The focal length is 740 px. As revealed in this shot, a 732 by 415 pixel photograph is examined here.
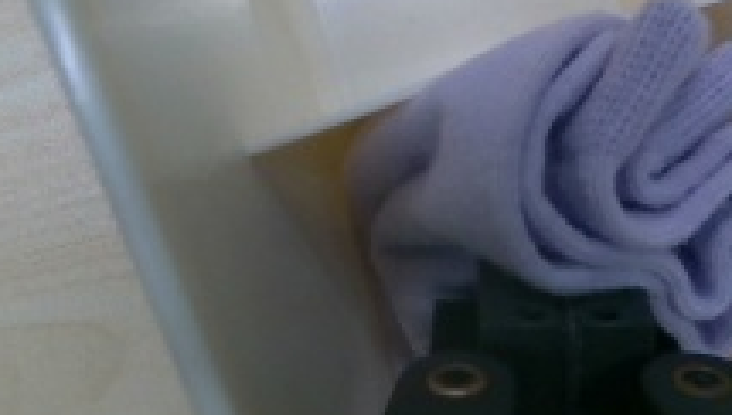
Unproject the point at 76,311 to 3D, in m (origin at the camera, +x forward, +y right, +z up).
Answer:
(0.139, -0.051, -0.018)

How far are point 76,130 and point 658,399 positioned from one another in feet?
0.348

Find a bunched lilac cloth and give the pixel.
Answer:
(614,171)

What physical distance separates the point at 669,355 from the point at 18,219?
0.366 ft

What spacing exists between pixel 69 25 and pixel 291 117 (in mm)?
61

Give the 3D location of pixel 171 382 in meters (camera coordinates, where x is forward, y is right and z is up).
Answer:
(0.139, -0.035, -0.032)

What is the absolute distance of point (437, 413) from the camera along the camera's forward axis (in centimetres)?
6.6

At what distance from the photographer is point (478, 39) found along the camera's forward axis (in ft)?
0.408

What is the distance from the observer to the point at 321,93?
128 millimetres

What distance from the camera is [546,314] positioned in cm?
7.8

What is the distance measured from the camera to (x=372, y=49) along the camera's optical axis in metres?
0.126

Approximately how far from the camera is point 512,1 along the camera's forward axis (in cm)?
12.3

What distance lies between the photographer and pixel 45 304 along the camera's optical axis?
0.139 metres

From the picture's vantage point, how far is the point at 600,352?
7.6 centimetres
